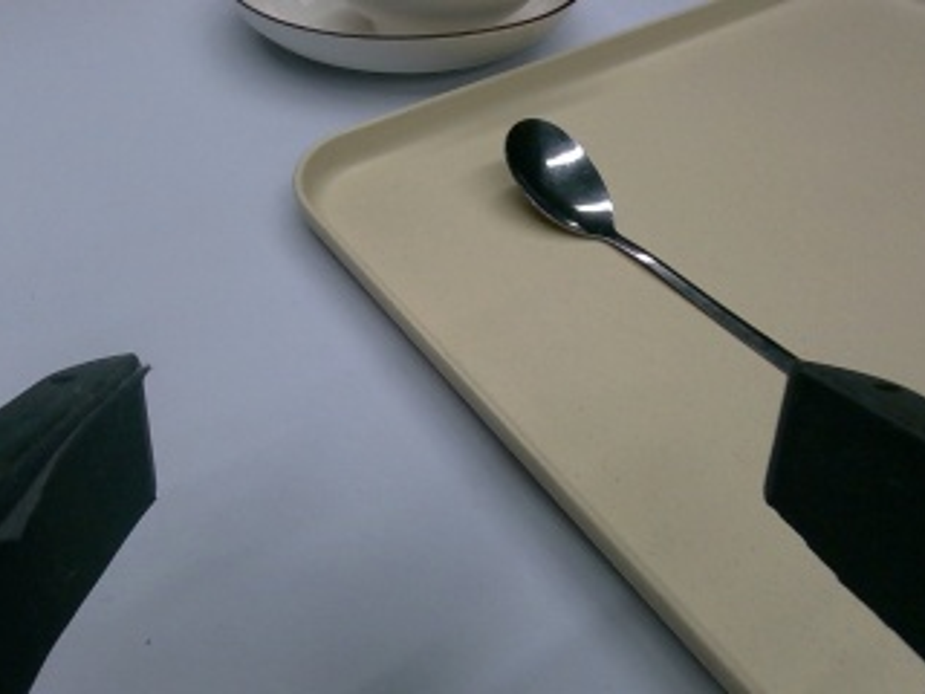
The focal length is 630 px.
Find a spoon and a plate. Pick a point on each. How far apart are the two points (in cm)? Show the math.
Spoon: pixel (556, 172), depth ≈ 22.7 cm
Plate: pixel (348, 47), depth ≈ 26.5 cm
Difference across the image ≈ 10.1 cm
Depth difference = 26.5 − 22.7 = 3.8 cm
Total distance = √(difference across the image² + depth difference²) = √(10.1² + 3.8²) = 10.8 cm
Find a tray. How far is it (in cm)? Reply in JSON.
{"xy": [790, 122], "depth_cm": 27.7}
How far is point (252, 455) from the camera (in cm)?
17.2
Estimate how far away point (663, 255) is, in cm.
22.1
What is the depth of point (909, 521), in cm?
7.0
